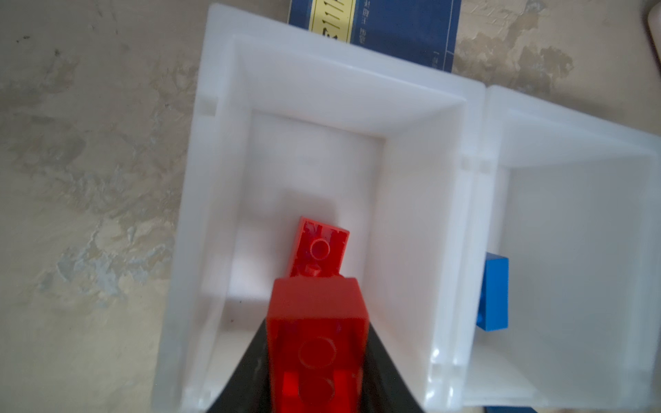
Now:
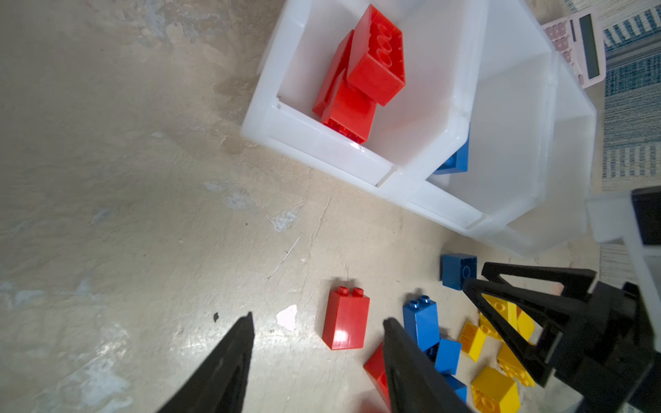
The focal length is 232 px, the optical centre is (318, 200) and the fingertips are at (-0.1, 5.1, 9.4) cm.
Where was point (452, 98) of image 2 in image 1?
[432, 357]
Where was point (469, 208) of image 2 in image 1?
[512, 390]
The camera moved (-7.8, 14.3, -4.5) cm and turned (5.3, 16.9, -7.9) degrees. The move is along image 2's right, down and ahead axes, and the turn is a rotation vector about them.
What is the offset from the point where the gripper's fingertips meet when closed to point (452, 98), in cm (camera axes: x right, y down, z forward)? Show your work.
Same point in image 1: (432, 357)
Lens distortion: small
Corrected for the turn = (432, 357) rotated by (-5.3, -16.9, 7.9) degrees = (338, 385)
Parallax in y = 385 - 98 = 287 px
Pixels from centre = 385 - 200 = 185 px
Depth = (focal length * move down - pixels from centre * move ahead) / parallax = (232 * 14.3 - 185 * (-4.5)) / 287 = (3317.6 - (-832.5)) / 287 = 4150.1 / 287 = 14.5 cm
Right of the camera ~ 8.4 cm
Down from the camera ~ -6.0 cm
Offset = (right, down, depth) - fingertips = (8.4, -6.0, 14.5) - (-0.1, 5.1, 9.4) = (8.5, -11.1, 5.1) cm
Would closing now pinch that exact spot? no
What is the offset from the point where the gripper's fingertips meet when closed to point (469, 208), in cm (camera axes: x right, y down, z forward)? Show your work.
Same point in image 1: (512, 390)
Lens distortion: small
Corrected for the turn = (512, 390) rotated by (-5.3, -16.9, 7.9) degrees = (402, 412)
Parallax in y = 412 - 208 = 204 px
Pixels from centre = 412 - 200 = 212 px
Depth = (focal length * move down - pixels from centre * move ahead) / parallax = (232 * 14.3 - 212 * (-4.5)) / 204 = (3317.6 - (-954)) / 204 = 4271.6 / 204 = 20.9 cm
Right of the camera = (x - centre x) * depth / focal length = (469 - 318) * 20.9 / 232 = 13.6 cm
Down from the camera = (y - centre y) * depth / focal length = (208 - 200) * 20.9 / 232 = 0.7 cm
Offset = (right, down, depth) - fingertips = (13.6, 0.7, 20.9) - (-0.1, 5.1, 9.4) = (13.7, -4.4, 11.5) cm
Would closing now pinch that exact spot? no
